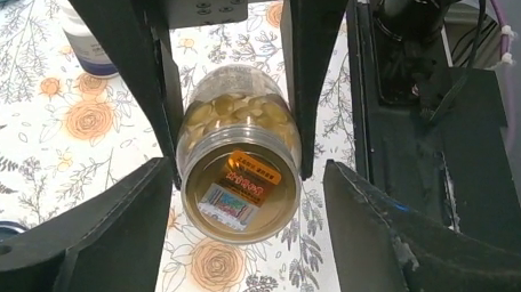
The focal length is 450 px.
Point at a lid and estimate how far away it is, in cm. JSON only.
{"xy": [241, 186], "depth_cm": 14.8}
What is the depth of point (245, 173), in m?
0.146
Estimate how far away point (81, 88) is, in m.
0.415
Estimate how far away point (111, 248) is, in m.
0.088
